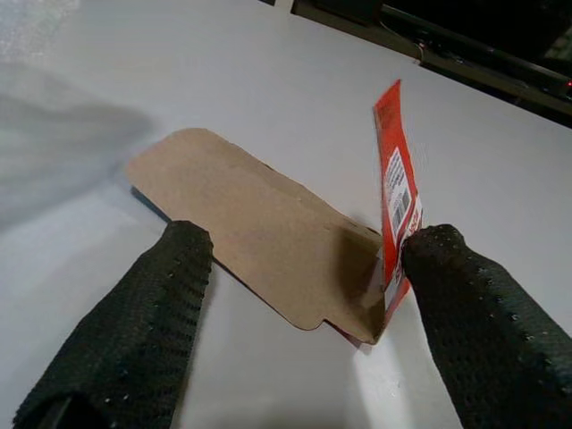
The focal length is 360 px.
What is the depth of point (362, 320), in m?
0.116
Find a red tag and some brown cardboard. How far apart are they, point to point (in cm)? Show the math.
Red tag: at (402, 210), depth ≈ 10.8 cm
Brown cardboard: at (302, 255), depth ≈ 12.8 cm
Gap in the image plane ≈ 3.3 cm
Depth gap = 12.8 − 10.8 = 2.0 cm
Total distance = √(gap in the image plane² + depth gap²) = √(3.3² + 2.0²) = 3.9 cm
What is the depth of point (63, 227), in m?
0.107
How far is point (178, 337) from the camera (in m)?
0.076
